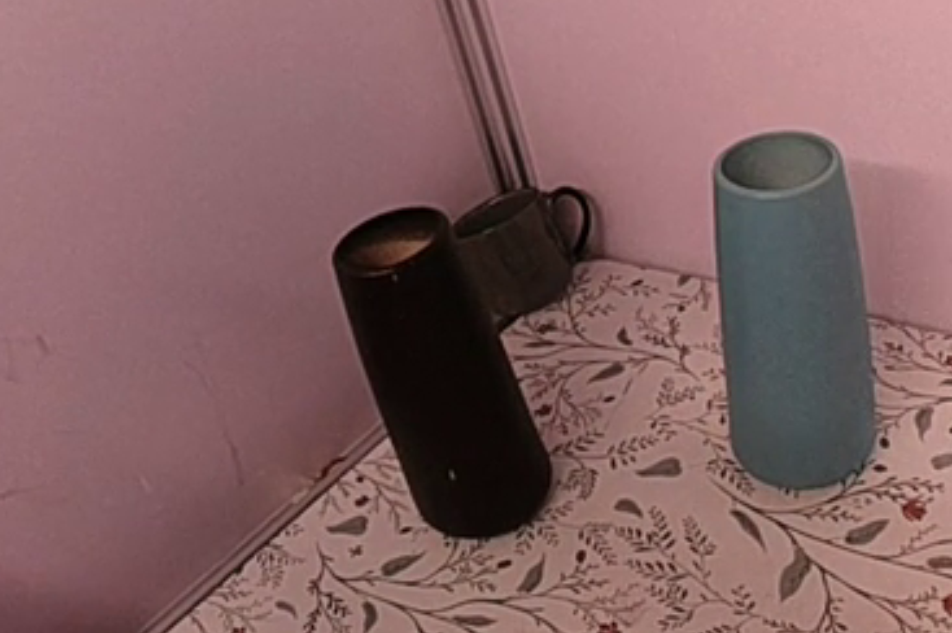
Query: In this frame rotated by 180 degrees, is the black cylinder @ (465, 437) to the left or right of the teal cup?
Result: right
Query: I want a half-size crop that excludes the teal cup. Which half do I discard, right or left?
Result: right
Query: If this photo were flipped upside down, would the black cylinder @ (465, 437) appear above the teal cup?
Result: yes
